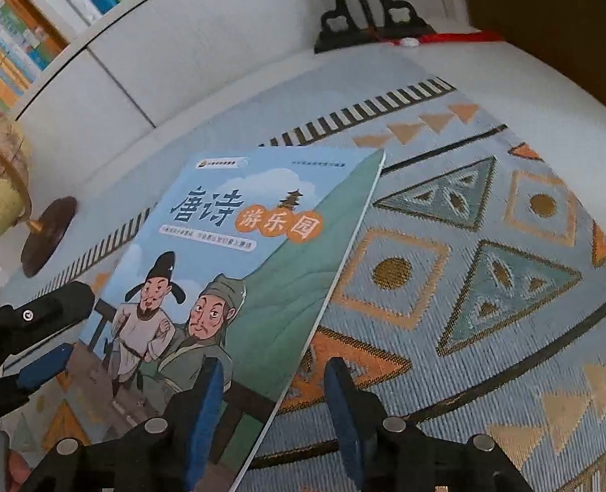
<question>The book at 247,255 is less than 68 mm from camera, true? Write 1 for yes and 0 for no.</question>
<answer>0</answer>
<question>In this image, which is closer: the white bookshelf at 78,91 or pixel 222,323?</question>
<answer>pixel 222,323</answer>
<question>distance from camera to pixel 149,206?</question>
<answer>251 mm</answer>
